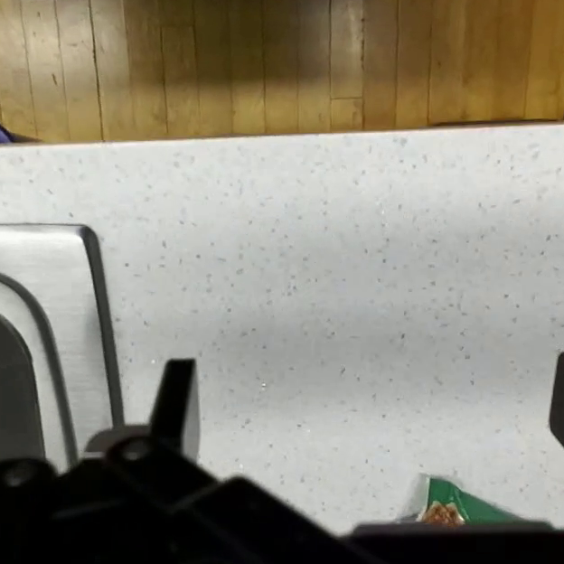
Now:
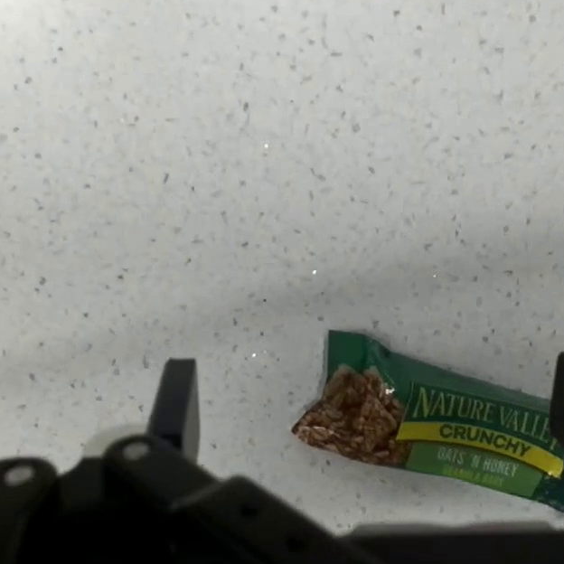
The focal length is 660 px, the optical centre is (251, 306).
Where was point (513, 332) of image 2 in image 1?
[540, 486]
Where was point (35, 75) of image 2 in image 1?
[274, 299]
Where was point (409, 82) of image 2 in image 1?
[505, 335]
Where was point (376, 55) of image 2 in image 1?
[488, 317]
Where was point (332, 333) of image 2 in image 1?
[430, 479]
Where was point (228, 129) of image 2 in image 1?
[388, 346]
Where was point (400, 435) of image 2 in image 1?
hidden
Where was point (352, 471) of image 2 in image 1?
hidden
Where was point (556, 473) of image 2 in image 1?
out of view
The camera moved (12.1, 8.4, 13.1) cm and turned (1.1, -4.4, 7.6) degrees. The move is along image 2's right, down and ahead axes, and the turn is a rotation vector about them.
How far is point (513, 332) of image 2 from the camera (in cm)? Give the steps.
In image 1: (540, 486)
Lens distortion: small
Corrected for the turn = (540, 486) rotated by (-1.1, 4.4, -7.6) degrees = (628, 462)
Disparity in y = 462 - 332 = 130 px
Pixels from centre = 462 - 306 = 156 px
Depth = (focal length * move down - pixels from centre * move ahead) / disparity = (660 * 8.4 - 156 * 13.1) / 130 = (5544 - 2043.6) / 130 = 3500.4 / 130 = 26.9 cm
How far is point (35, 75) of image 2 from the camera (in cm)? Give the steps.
In image 1: (274, 299)
Lens distortion: small
Corrected for the turn = (274, 299) rotated by (-1.1, 4.4, -7.6) degrees = (325, 305)
Disparity in x = 325 - 35 = 290 px
Pixels from centre = 325 - 251 = 74 px
Depth = (focal length * move right - pixels from centre * move ahead) / disparity = (660 * 12.1 - 74 * 13.1) / 290 = (7986 - 969.4) / 290 = 7016.6 / 290 = 24.2 cm
